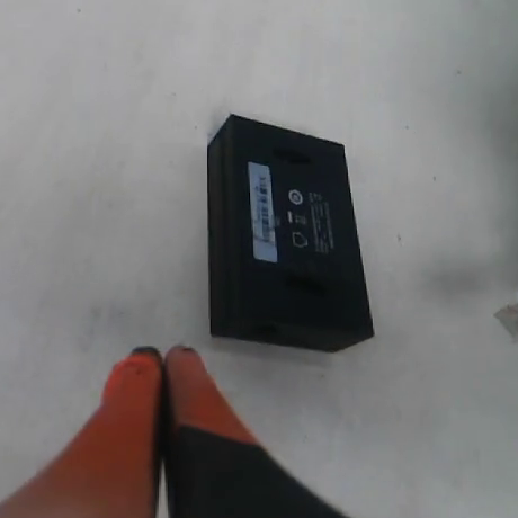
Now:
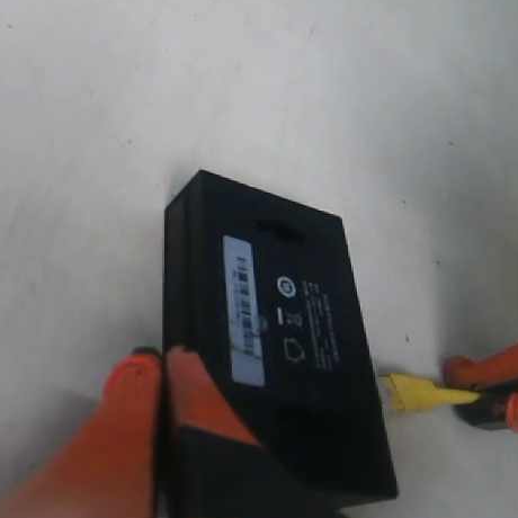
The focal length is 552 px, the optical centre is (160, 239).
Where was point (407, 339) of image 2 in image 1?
[399, 238]
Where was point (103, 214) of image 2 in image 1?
[158, 150]
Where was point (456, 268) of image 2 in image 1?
[451, 182]
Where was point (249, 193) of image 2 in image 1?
[265, 128]
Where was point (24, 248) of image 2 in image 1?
[105, 176]
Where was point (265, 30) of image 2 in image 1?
out of view
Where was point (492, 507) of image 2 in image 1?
[461, 358]
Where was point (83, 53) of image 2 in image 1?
[137, 26]
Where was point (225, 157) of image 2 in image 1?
[251, 101]
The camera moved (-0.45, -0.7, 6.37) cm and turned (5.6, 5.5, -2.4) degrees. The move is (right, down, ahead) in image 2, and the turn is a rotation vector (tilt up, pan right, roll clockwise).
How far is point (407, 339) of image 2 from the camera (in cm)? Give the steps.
Same point in image 1: (399, 238)
Lens distortion: small
Corrected for the turn = (399, 238) rotated by (-5.6, -5.5, 2.4) degrees = (338, 300)
Shift in x = 338 - 407 = -69 px
Pixels from centre = 338 - 160 = 178 px
Depth = (focal length * move right - pixels from centre * move ahead) / shift = (552 * (-0.45) - 178 * 6.37) / (-69) = (-248.4 - 1133.86) / (-69) = -1382.26 / (-69) = 20.0 cm
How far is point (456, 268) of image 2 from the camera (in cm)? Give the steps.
Same point in image 1: (451, 182)
Lens distortion: small
Corrected for the turn = (451, 182) rotated by (-5.6, -5.5, 2.4) degrees = (386, 248)
Shift in x = 386 - 456 = -70 px
Pixels from centre = 386 - 160 = 226 px
Depth = (focal length * move right - pixels from centre * move ahead) / shift = (552 * (-0.45) - 226 * 6.37) / (-70) = (-248.4 - 1439.62) / (-70) = -1688.02 / (-70) = 24.1 cm
